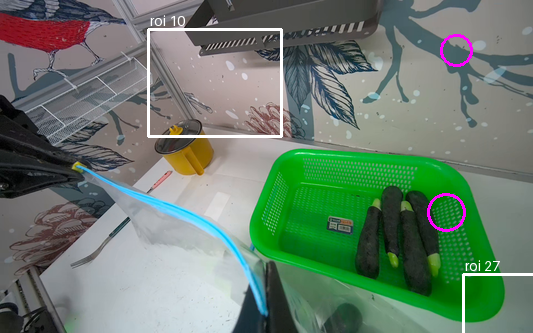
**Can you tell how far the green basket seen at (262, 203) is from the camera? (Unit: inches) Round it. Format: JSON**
{"answer_in": 17}

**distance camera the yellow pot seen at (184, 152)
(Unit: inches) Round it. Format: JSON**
{"answer_in": 23}

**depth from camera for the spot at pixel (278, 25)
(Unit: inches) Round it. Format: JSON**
{"answer_in": 13}

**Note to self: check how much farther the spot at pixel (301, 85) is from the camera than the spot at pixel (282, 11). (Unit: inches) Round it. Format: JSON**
{"answer_in": 10}

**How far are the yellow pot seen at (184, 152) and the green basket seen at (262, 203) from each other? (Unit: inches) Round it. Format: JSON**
{"answer_in": 13}

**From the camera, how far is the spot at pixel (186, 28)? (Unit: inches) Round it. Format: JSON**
{"answer_in": 17}

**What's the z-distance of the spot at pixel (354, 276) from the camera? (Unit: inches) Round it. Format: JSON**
{"answer_in": 11}

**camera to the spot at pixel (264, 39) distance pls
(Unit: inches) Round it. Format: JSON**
{"answer_in": 15}

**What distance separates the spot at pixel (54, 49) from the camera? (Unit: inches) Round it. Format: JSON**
{"answer_in": 22}

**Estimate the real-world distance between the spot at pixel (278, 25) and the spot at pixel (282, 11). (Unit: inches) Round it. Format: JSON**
{"answer_in": 1}

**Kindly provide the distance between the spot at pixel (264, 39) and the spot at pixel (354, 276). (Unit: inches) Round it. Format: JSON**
{"answer_in": 17}

